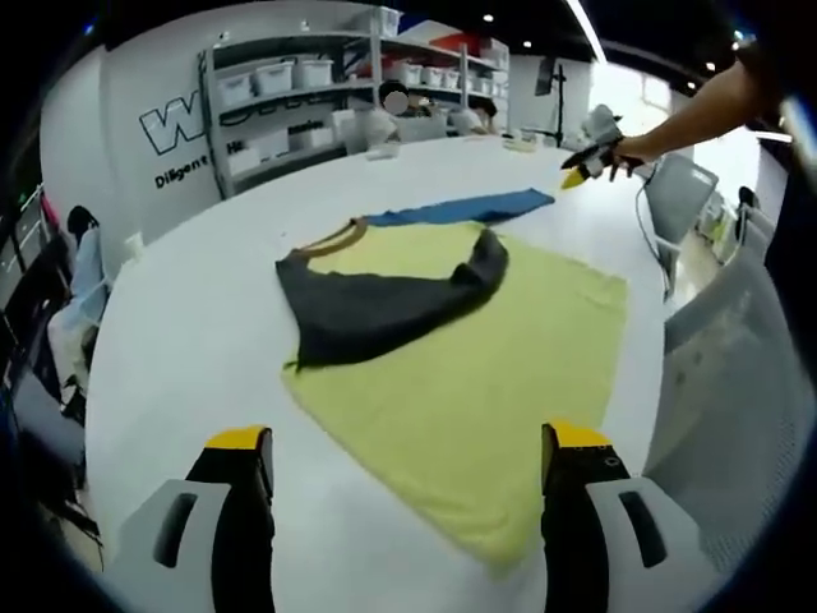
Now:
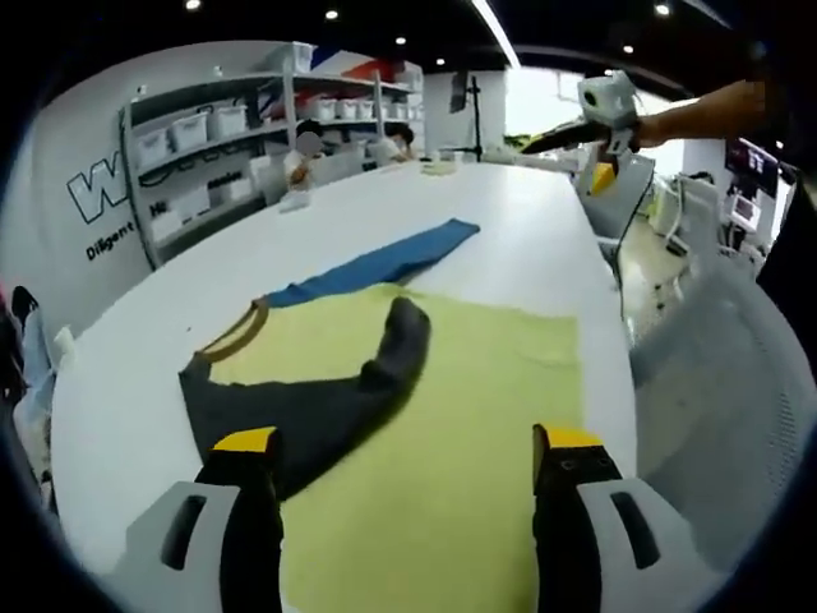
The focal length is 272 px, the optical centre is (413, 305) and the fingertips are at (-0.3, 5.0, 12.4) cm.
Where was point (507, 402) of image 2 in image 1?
[563, 325]
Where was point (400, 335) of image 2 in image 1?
[485, 255]
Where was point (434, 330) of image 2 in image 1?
[511, 261]
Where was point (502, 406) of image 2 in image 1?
[559, 325]
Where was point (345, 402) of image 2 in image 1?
[437, 293]
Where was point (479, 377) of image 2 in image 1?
[544, 300]
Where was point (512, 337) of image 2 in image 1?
[573, 280]
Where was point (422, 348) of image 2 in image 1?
[501, 271]
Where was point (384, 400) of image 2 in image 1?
[470, 295]
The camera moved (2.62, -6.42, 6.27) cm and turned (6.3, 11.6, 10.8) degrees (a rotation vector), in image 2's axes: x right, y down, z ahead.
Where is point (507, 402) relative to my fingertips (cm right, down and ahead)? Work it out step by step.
In image 1: (563, 325)
Lens distortion: too large to triangulate
Estimated depth ≈ 21.5 cm
Right of the camera ≈ 8.1 cm
Down from the camera ≈ 8.4 cm
Offset = (right, down, depth) − fingertips = (8.1, 8.4, 21.5) − (-0.3, 5.0, 12.4) = (8.4, 3.4, 9.1) cm
Would closing now pinch that exact spot? no
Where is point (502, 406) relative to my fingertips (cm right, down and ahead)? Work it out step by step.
In image 1: (559, 325)
Lens distortion: too large to triangulate
Estimated depth ≈ 21.3 cm
Right of the camera ≈ 7.6 cm
Down from the camera ≈ 8.7 cm
Offset = (right, down, depth) − fingertips = (7.6, 8.7, 21.3) − (-0.3, 5.0, 12.4) = (7.9, 3.7, 8.9) cm
Would closing now pinch that exact spot? no
